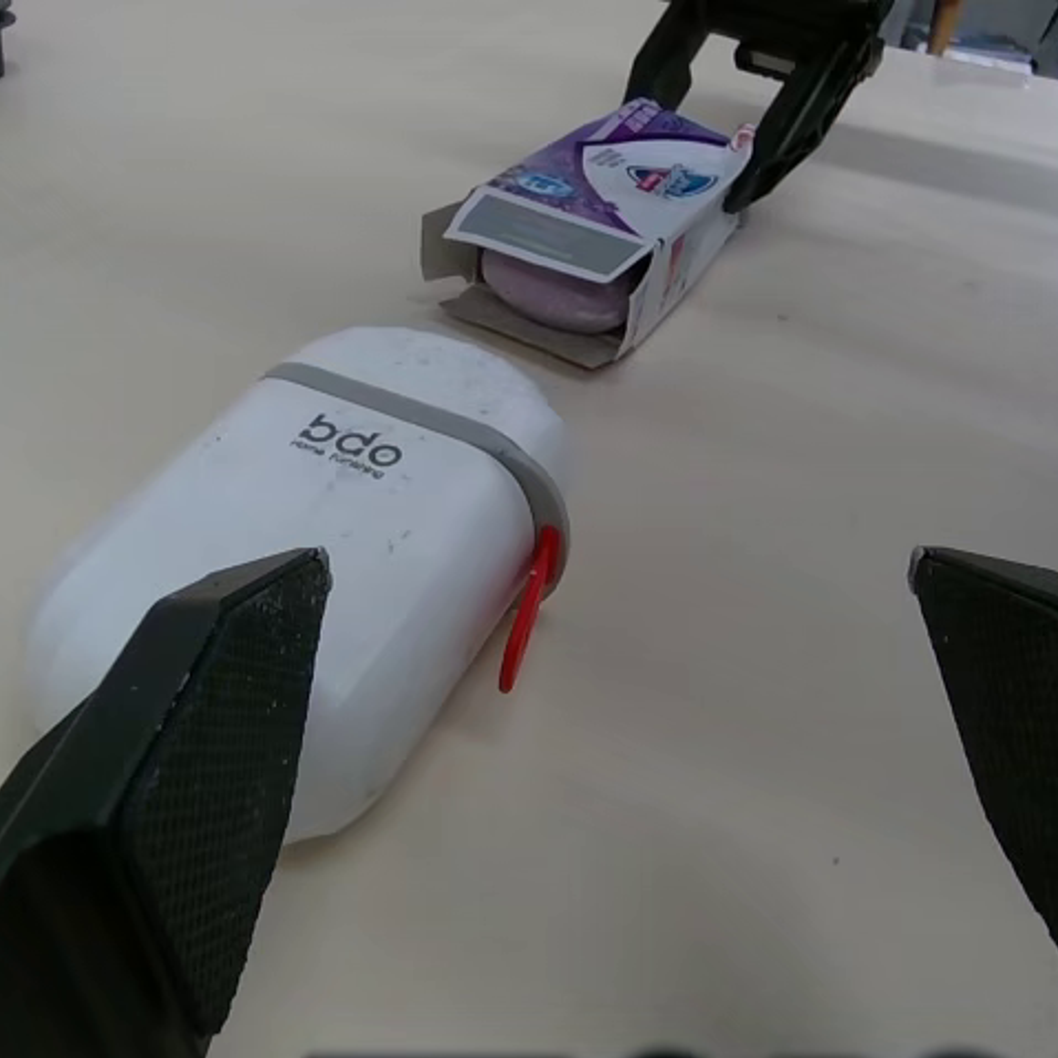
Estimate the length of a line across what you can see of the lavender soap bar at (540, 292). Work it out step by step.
Actual size ≈ 4.3 cm
Edges: (484, 284), (628, 306)
Apparent size = √((628 - 484)² + (306 - 284)²) = 146 px
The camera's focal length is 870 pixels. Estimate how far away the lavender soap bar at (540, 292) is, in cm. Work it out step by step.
Distance from the camera = focal length · actual size / apparent size = 870 · 4.3 / 146 = 25.6 cm
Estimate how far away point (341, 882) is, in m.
0.131
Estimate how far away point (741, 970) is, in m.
0.122
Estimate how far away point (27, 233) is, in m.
0.277
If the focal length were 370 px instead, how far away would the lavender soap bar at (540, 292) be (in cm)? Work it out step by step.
Distance from the camera = focal length · actual size / apparent size = 370 · 4.3 / 146 = 10.9 cm
